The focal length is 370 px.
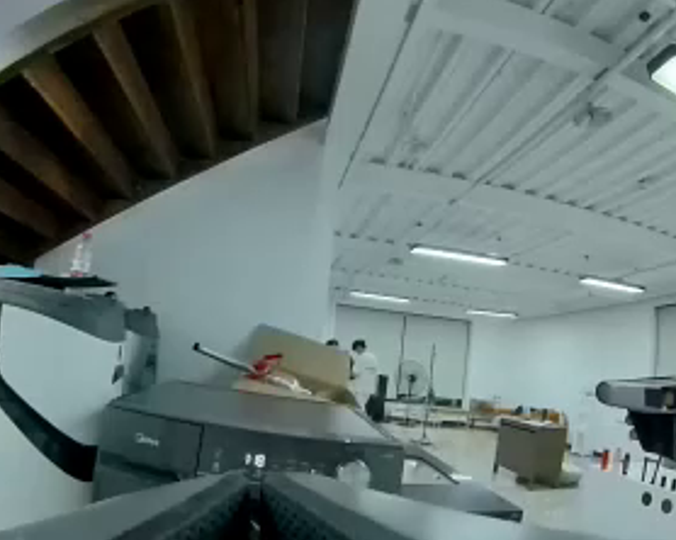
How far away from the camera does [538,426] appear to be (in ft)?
12.498

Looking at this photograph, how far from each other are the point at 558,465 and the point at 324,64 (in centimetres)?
456.6

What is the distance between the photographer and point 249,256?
6.761ft

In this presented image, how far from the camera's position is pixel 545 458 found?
375.2cm

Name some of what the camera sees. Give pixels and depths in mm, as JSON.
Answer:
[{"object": "washing machine", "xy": [234, 434], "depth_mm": 593}]

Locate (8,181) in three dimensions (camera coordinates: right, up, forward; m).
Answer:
(-1.467, 0.448, 1.227)

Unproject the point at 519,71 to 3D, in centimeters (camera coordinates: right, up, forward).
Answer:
(101.3, 105.7, 187.4)

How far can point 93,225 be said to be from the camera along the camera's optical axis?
1.806 metres

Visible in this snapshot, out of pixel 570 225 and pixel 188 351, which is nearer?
pixel 188 351

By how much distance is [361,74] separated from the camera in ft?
5.699

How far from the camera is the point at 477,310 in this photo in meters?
5.357

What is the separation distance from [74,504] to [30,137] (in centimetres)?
138.4

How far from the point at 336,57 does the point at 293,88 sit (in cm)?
28.0

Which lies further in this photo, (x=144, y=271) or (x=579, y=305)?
(x=579, y=305)

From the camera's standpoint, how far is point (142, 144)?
160.6 cm

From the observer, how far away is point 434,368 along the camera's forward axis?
5.371m

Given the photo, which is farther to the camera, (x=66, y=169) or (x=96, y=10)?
(x=66, y=169)

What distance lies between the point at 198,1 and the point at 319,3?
1.879 ft
